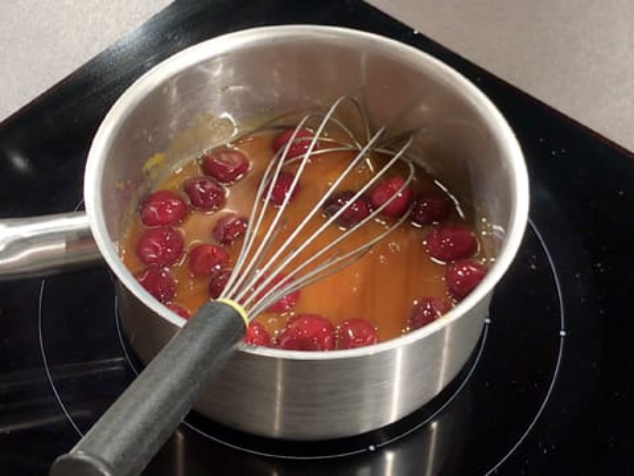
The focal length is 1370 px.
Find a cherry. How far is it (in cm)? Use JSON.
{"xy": [307, 333], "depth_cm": 50.8}
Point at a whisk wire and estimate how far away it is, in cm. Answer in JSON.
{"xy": [329, 258], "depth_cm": 54.9}
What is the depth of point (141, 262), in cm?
54.8
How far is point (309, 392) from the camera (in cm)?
46.5
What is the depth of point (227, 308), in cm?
44.3
